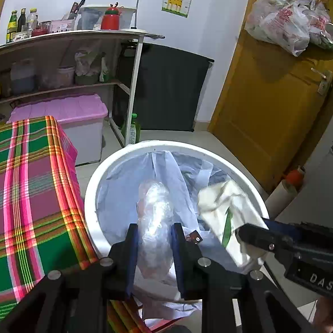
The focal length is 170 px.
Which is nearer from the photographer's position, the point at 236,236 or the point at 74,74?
the point at 236,236

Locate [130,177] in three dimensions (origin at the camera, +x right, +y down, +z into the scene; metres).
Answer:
(-0.055, 0.017, 0.263)

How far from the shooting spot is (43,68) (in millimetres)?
742

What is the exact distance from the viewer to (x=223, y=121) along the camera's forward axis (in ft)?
4.711

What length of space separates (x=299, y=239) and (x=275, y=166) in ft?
3.652

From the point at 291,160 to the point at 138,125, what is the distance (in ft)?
3.324

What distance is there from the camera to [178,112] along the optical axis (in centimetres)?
135.4

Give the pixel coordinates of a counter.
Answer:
(0, 192)

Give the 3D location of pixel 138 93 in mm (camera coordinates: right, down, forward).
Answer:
(-187, -508, 1128)

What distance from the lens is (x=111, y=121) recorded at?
123.5 centimetres

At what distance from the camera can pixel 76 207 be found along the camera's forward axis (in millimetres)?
169

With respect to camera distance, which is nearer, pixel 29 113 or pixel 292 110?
pixel 29 113

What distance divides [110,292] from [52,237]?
0.113 m

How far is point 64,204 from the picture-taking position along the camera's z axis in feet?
0.536

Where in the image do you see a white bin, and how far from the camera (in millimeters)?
[90,192], 177 millimeters

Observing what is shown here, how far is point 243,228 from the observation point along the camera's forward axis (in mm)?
145

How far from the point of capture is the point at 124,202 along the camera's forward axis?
25.9 cm

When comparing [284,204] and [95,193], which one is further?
[284,204]

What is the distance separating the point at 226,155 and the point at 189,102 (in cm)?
51.7
